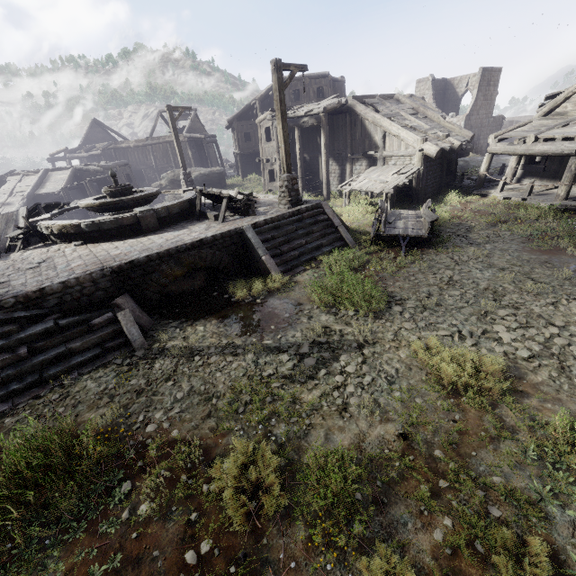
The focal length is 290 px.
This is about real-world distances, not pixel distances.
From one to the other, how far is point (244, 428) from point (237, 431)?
118 mm

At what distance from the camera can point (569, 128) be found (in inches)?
496

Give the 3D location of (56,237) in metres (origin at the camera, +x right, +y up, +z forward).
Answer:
(-8.15, 1.79, 10.12)

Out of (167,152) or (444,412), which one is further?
(167,152)

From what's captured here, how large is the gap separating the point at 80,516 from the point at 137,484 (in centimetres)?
79

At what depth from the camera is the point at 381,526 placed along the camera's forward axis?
11.1ft

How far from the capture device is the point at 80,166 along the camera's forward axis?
967 inches

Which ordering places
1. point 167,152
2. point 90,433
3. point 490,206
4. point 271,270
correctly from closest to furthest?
point 90,433, point 271,270, point 490,206, point 167,152

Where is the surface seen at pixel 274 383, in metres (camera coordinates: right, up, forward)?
(-0.24, -1.79, 5.38)

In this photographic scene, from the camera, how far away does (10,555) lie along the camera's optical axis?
11.3 ft

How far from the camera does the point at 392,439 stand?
4203mm

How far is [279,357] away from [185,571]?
11.2 feet

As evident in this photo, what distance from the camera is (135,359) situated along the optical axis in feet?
21.2

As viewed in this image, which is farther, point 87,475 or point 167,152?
point 167,152

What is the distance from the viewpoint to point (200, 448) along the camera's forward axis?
441cm

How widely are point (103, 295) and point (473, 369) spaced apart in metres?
8.45

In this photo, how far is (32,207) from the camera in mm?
12508

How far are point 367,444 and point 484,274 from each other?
6617 mm

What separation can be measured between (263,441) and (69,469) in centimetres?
267

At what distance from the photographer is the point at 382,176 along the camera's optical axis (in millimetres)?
15758

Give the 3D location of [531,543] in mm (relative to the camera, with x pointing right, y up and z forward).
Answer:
(2569, -2692, 3039)

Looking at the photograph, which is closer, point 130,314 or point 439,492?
point 439,492

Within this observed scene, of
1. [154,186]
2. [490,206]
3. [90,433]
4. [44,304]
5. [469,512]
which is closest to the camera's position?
[469,512]
